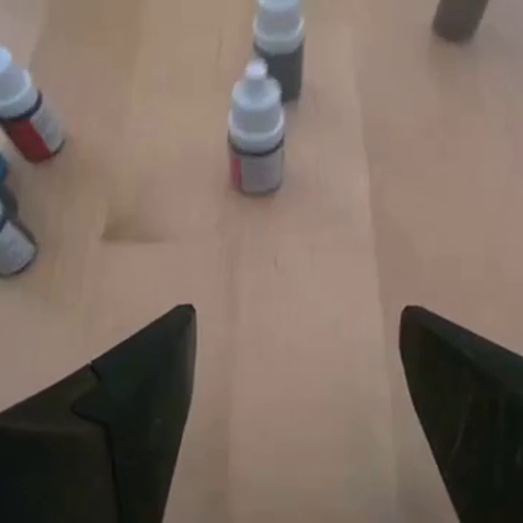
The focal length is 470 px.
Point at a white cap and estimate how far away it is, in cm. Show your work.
Pixel: (278, 31)
Opposite edges: (253, 26), (302, 26)
Apparent span = 302 - 253 = 49 px
Real span ≈ 1.7 cm
Depth = focal length · real span / apparent span = 470 · 1.7 / 49 = 16.3 cm
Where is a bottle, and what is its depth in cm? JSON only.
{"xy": [29, 124], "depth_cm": 16.2}
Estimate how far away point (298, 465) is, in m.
0.126
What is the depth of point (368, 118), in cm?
18.1
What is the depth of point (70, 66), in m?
0.200
